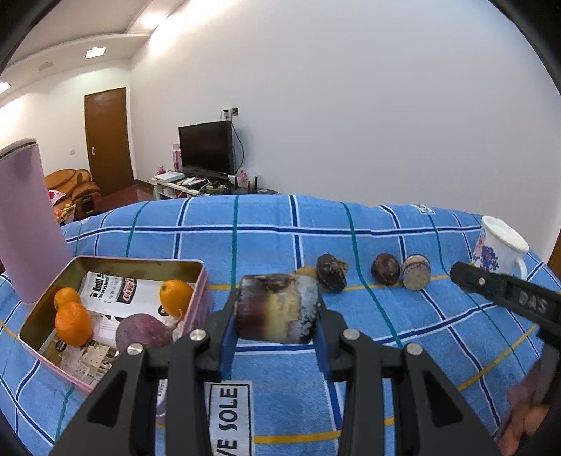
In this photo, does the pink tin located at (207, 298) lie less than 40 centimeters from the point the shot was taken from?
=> yes
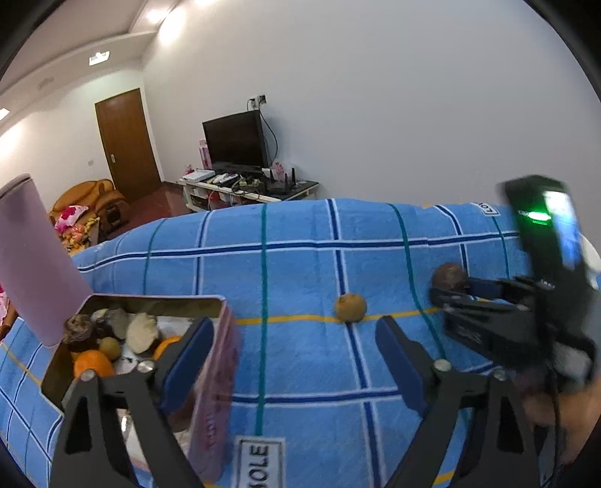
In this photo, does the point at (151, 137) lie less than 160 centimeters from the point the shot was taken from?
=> no
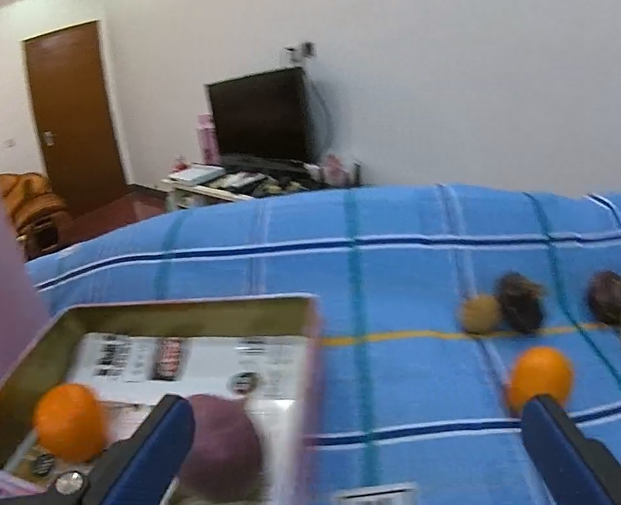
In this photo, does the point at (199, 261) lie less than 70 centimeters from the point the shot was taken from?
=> yes
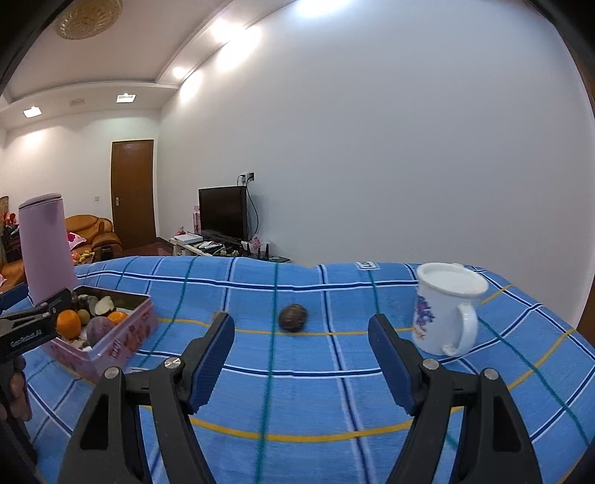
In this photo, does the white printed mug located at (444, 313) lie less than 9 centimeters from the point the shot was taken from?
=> no
